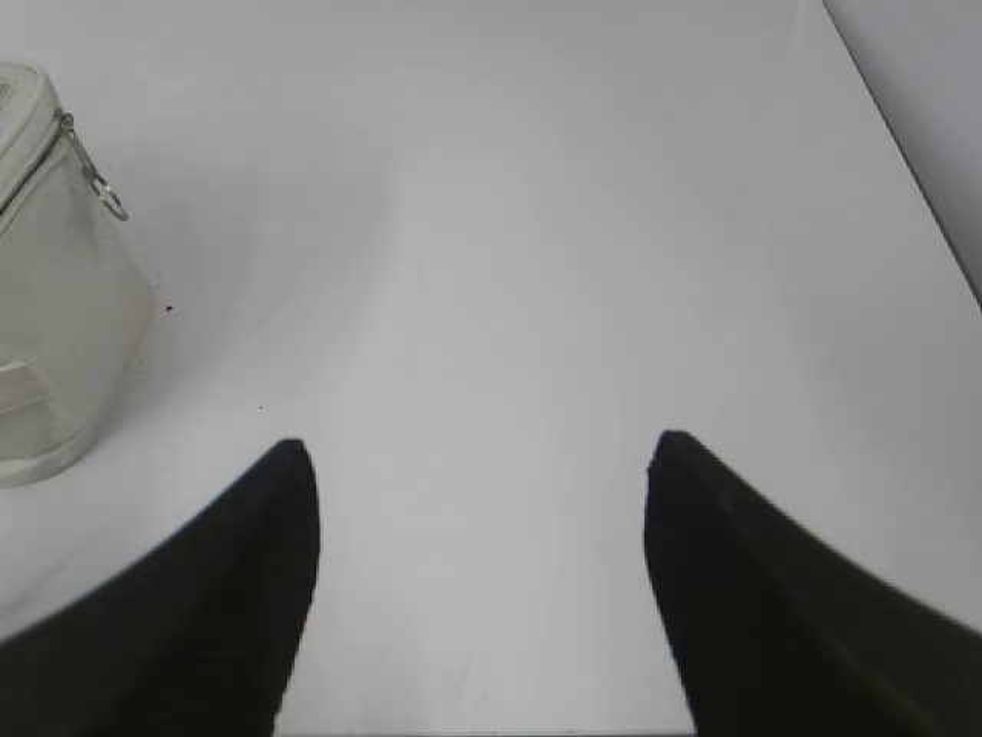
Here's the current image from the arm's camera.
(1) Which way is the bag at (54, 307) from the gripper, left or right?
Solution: left
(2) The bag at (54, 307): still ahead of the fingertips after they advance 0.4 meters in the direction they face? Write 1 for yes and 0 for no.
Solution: 0
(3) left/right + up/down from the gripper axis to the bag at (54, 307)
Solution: left: 0.175 meters / down: 0.044 meters
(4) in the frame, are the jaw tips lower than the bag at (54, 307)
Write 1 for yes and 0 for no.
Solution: 1
